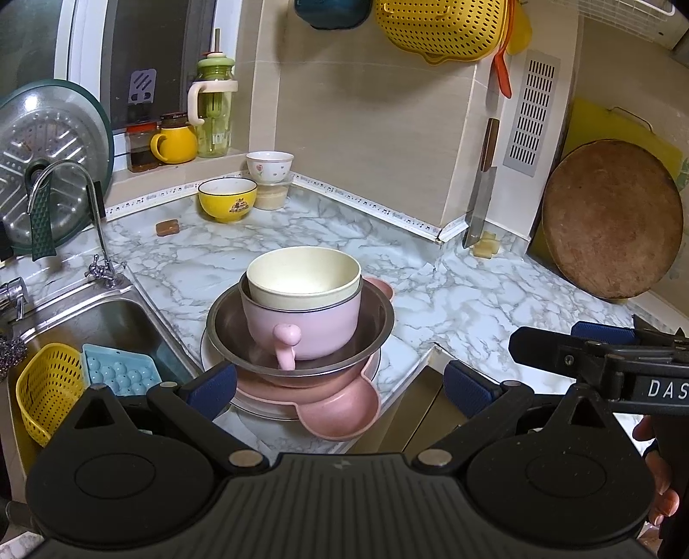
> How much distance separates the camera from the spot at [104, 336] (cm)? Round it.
44cm, roughly.
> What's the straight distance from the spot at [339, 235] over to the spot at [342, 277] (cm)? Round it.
Approximately 34cm.
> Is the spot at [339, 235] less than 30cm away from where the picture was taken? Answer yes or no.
no
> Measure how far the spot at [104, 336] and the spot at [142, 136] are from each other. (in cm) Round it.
That's roughly 41cm.
